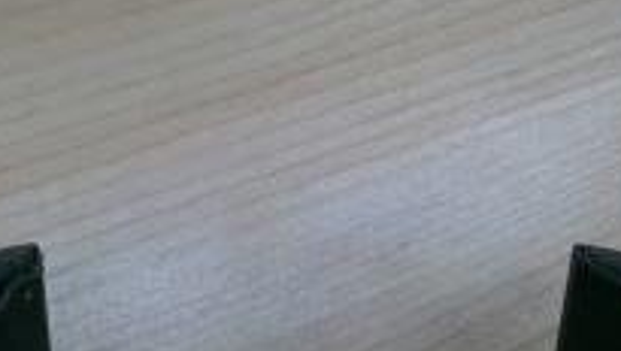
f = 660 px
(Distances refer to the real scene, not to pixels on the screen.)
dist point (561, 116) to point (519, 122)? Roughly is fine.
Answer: Around 1 cm
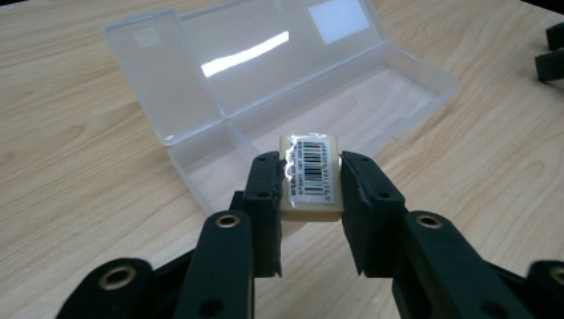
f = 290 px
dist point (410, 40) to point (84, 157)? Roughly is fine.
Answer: Around 31 cm
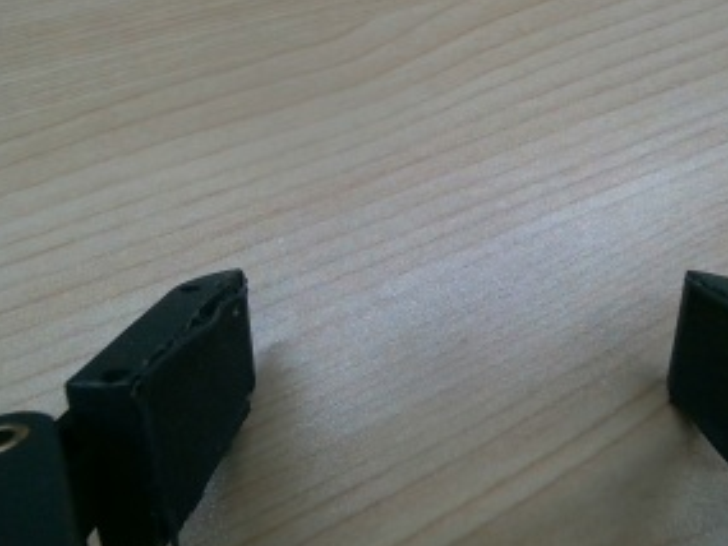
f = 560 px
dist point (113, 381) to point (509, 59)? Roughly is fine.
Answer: Around 12 cm
